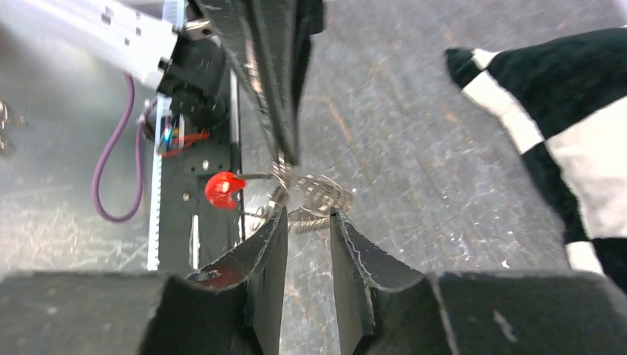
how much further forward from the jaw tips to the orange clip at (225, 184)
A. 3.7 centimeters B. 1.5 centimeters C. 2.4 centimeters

A.

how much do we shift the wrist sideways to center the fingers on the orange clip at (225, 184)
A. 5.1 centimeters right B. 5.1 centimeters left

B.

